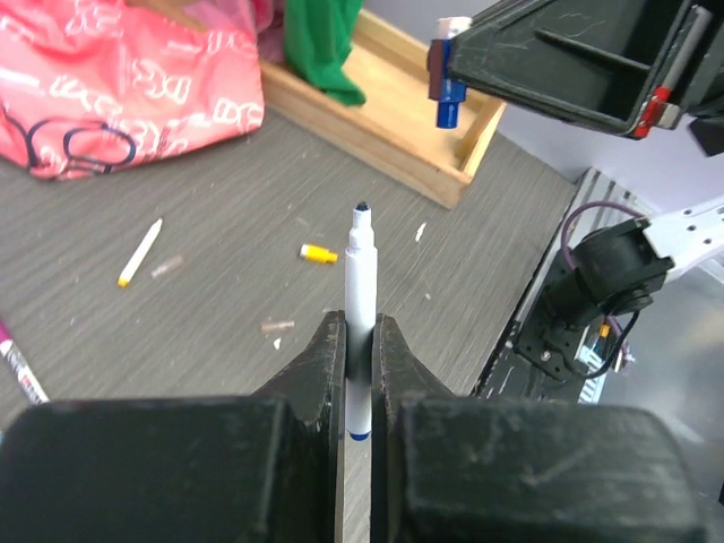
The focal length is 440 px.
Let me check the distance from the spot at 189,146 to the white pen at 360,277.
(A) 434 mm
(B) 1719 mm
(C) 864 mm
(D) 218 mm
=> A
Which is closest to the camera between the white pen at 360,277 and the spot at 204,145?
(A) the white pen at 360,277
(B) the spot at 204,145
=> A
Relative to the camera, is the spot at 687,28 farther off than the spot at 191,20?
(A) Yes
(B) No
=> B
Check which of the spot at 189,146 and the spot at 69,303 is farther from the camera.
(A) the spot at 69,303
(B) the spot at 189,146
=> B
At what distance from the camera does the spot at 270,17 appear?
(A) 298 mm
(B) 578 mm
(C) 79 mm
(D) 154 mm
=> B
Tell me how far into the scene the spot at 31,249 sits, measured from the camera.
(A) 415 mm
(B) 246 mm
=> A
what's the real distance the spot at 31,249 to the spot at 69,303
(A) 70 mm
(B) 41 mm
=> A
